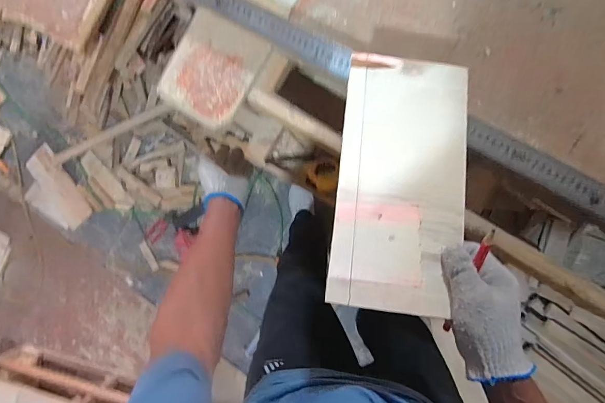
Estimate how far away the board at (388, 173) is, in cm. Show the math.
Opposite edges: (419, 60), (393, 312)
Physical size ≈ 29.6 cm
Apparent size = √((419 − 393)² + (312 − 60)²) = 253 px
Focal length ≈ 340 px
Distance from the camera = focal length × physical size ÷ apparent size = 340 × 29.6 ÷ 253 = 39.8 cm
